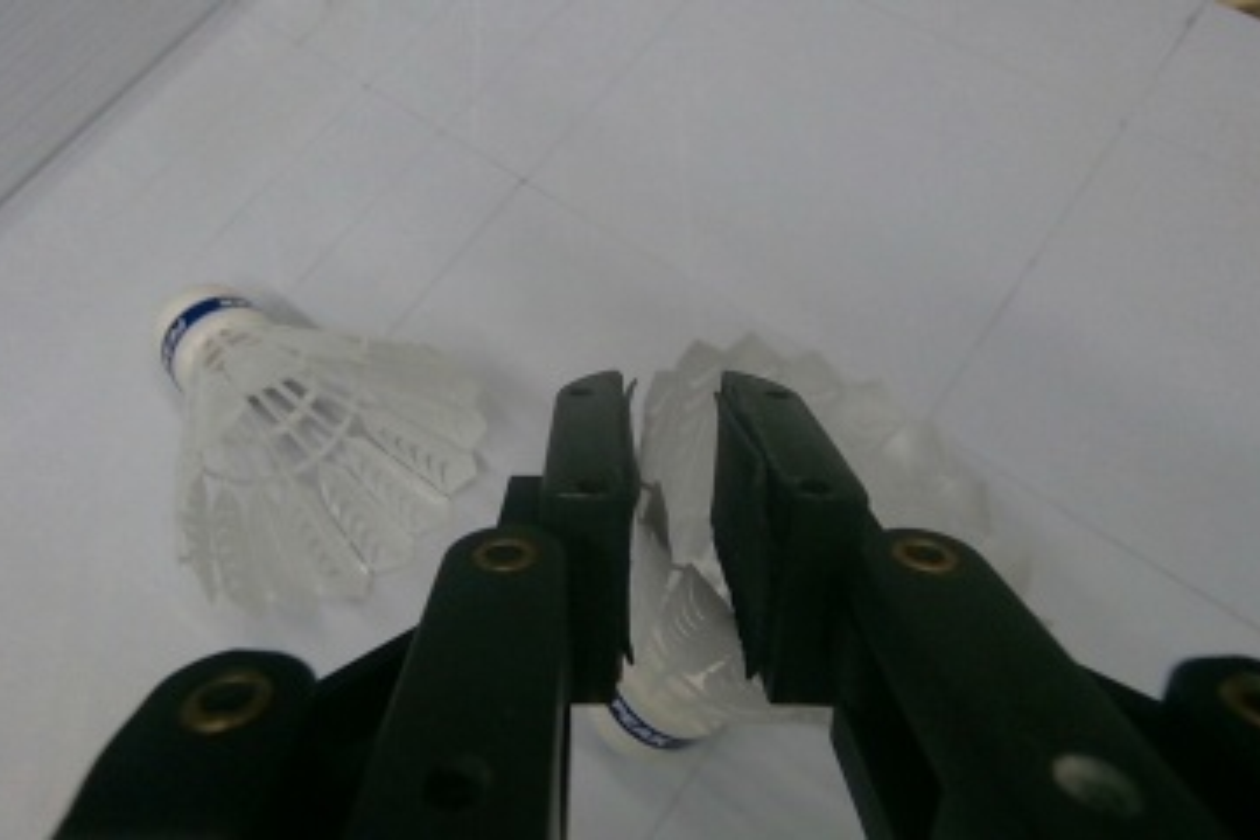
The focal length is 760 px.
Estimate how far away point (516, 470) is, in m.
0.178
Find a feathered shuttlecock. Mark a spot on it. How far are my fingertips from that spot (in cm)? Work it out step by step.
Where the fingertips would meet: pixel (671, 463), depth ≈ 11.2 cm
Feathered shuttlecock: pixel (330, 418), depth ≈ 18.5 cm
Forward = object depth - fingertip depth = 18.5 - 11.2 = 7.3 cm
Right of the fingertips ≈ -7.7 cm
Down from the fingertips ≈ -0.7 cm
Distance = sqrt(forward^2 + right^2 + down^2) = sqrt(7.3^2 + (-7.7)^2 + (-0.7)^2) = 10.6 cm
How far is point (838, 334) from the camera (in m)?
0.183
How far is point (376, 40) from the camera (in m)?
0.225
